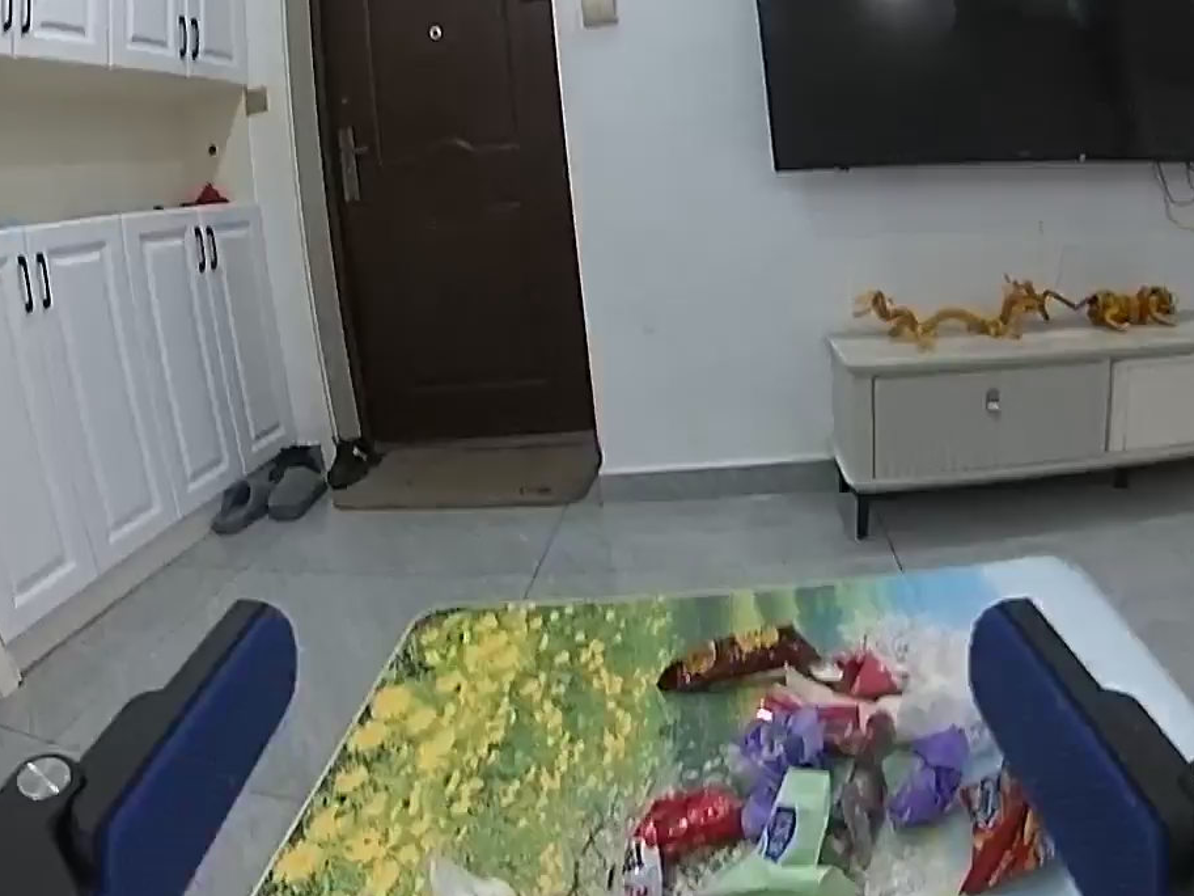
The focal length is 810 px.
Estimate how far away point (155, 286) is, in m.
1.877
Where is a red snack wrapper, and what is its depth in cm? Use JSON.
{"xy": [773, 647], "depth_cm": 53.0}
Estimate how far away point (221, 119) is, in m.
2.383
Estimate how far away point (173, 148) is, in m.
2.246
